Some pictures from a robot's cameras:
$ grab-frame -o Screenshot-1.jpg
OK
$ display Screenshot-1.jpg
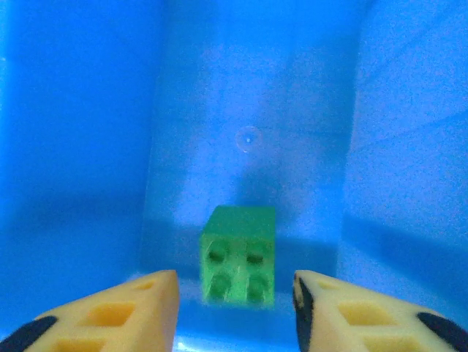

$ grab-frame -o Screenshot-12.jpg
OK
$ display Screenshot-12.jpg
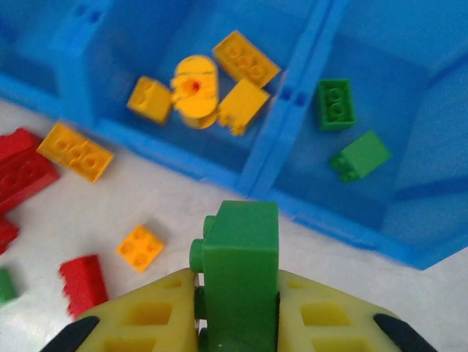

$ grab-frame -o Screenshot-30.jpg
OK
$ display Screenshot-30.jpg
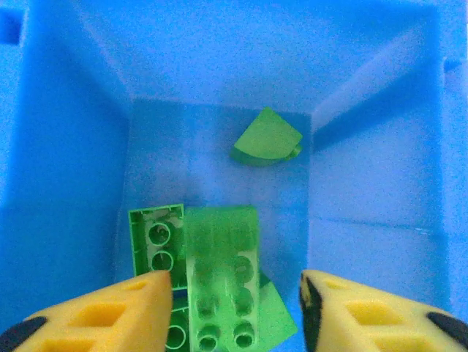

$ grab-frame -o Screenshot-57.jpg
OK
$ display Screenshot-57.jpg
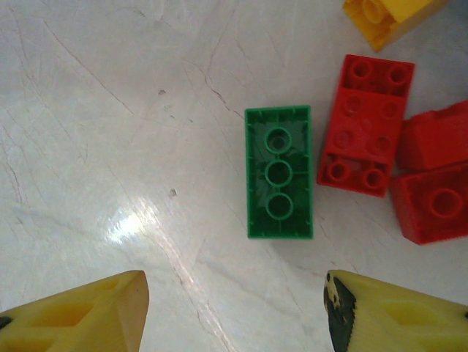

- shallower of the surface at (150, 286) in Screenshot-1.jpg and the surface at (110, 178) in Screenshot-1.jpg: The surface at (150, 286) in Screenshot-1.jpg.
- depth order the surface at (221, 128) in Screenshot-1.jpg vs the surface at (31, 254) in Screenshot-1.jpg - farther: The surface at (221, 128) in Screenshot-1.jpg.
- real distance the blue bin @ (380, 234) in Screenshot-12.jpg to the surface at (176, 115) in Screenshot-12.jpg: 220 millimeters.
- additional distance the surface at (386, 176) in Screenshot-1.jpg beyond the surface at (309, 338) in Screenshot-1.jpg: 51 millimeters.
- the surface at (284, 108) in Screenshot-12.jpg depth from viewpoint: 188 millimeters.
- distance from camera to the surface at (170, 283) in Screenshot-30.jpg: 94 millimeters.
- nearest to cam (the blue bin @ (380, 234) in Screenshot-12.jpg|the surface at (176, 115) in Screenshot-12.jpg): The blue bin @ (380, 234) in Screenshot-12.jpg.
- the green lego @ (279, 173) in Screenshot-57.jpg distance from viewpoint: 144 millimeters.
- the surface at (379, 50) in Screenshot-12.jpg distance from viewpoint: 323 millimeters.
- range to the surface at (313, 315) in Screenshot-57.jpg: 159 millimeters.
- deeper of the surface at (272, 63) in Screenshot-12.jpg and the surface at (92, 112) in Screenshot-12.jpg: The surface at (272, 63) in Screenshot-12.jpg.
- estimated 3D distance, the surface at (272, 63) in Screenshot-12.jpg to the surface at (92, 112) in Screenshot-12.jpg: 175 millimeters.
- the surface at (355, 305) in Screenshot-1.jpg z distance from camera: 70 millimeters.
